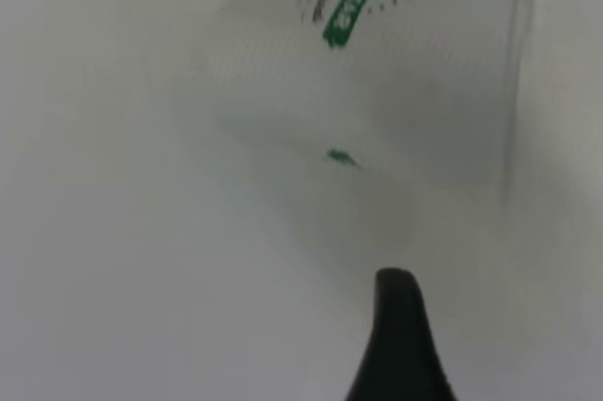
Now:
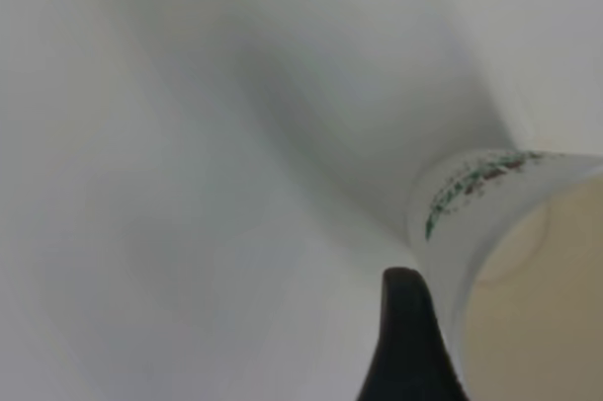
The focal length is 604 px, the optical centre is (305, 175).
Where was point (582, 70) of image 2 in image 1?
[534, 34]
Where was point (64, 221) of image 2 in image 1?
[114, 219]
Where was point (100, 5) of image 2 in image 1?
[118, 46]
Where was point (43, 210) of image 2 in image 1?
[98, 211]
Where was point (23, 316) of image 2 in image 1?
[93, 297]
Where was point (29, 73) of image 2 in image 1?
[76, 105]
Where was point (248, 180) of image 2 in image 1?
[247, 172]
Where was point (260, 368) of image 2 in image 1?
[278, 339]
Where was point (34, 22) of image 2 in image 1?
[75, 66]
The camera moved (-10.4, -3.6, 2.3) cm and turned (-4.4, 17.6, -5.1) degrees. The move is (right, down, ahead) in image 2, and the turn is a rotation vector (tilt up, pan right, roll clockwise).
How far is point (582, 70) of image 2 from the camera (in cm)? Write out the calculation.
In image 1: (534, 34)
Lens distortion: small
Without the rotation = (534, 34) rotated by (4.4, -17.6, 5.1) degrees = (354, 7)
Shift in x = 354 - 582 = -228 px
Pixels from centre = 354 - 305 = 49 px
Depth = (focal length * move right - pixels from centre * move ahead) / shift = (604 * (-10.4) - 49 * 2.3) / (-228) = (-6281.6 - 112.7) / (-228) = -6394.3 / (-228) = 28.0 cm
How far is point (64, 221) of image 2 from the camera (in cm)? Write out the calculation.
In image 1: (114, 219)
Lens distortion: small
Without the rotation = (114, 219) rotated by (4.4, -17.6, 5.1) degrees = (-121, 146)
Shift in x = -121 - 64 = -185 px
Pixels from centre = -121 - 305 = -426 px
Depth = (focal length * move right - pixels from centre * move ahead) / shift = (604 * (-10.4) - (-426) * 2.3) / (-185) = (-6281.6 - (-979.8)) / (-185) = -5301.8 / (-185) = 28.7 cm
